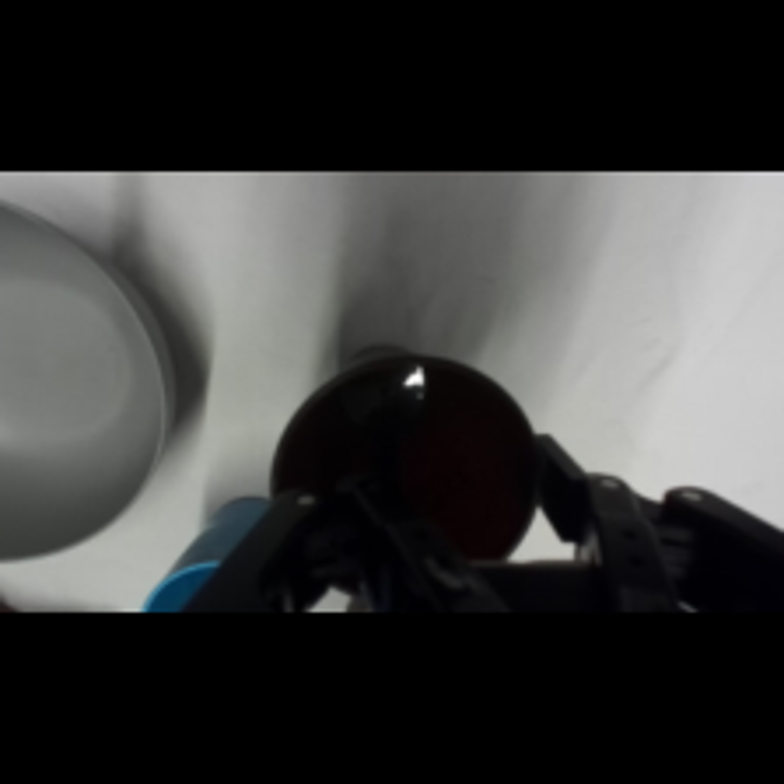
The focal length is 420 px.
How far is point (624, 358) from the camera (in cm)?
27.5
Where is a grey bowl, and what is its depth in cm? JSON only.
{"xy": [85, 369], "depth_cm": 24.1}
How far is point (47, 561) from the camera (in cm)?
27.3
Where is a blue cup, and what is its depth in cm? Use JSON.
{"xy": [236, 519], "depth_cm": 24.5}
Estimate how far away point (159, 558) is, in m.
0.280
